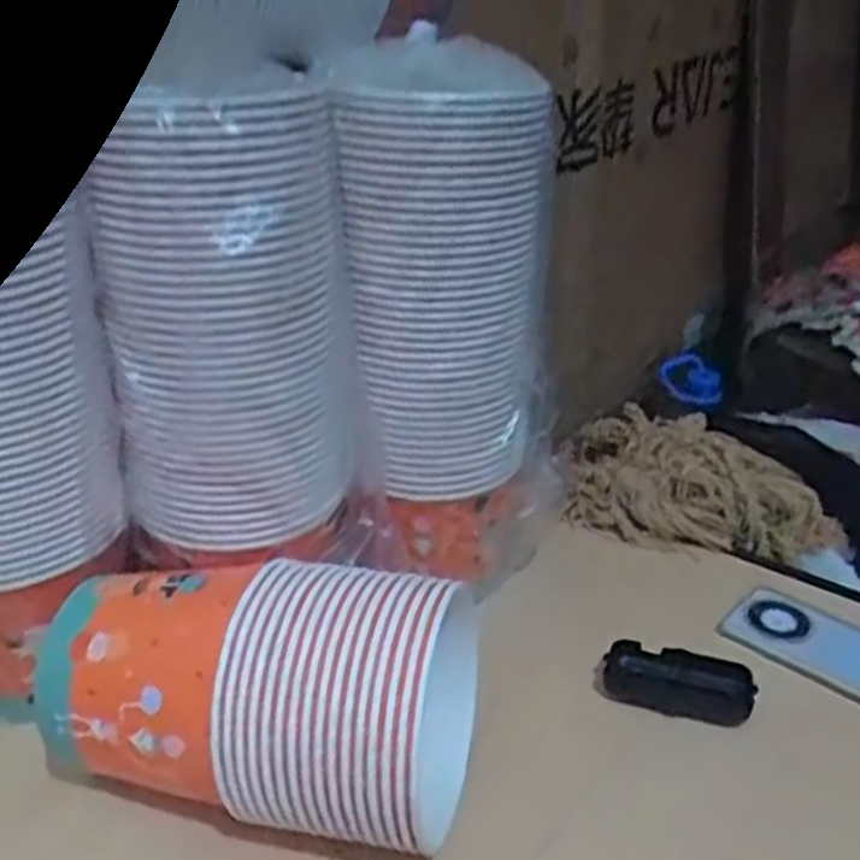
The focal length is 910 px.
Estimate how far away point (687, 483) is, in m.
0.918
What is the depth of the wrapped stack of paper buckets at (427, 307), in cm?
71.5
